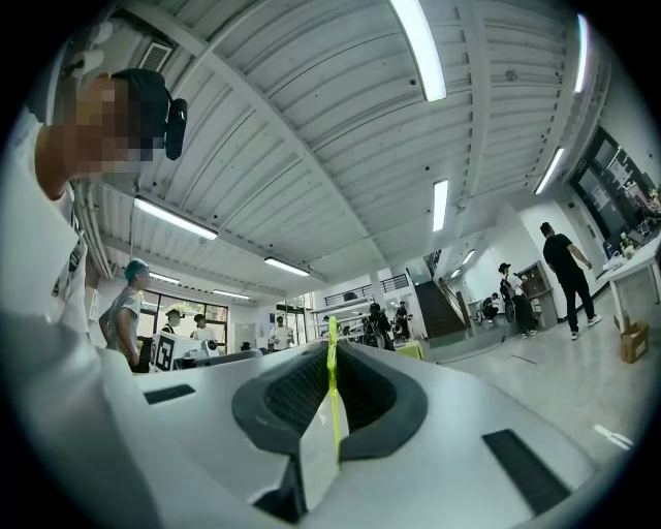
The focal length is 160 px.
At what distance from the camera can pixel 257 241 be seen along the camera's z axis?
2.909 m

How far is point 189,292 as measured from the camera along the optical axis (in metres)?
4.304

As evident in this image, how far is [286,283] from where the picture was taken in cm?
503.5

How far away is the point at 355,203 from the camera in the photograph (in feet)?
7.929

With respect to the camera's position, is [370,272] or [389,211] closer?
[389,211]

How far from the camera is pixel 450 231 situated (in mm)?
3488

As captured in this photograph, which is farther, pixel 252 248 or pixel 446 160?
pixel 252 248

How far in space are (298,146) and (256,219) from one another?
1483 mm

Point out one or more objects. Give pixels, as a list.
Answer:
- star stick (332, 364)

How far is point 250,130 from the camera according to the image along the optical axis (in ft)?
3.980

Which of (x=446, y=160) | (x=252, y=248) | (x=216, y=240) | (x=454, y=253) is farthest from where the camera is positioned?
(x=454, y=253)

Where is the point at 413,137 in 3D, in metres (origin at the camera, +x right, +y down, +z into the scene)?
(0.983, -1.546, 1.459)

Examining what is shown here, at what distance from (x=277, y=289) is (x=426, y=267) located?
21.892 ft

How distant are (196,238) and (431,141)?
4081mm

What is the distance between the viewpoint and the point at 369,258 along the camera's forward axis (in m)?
4.291

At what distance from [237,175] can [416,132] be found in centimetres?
226.6

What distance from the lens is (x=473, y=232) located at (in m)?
3.299

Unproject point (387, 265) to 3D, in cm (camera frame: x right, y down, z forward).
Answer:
(160.3, -0.6, 439.1)
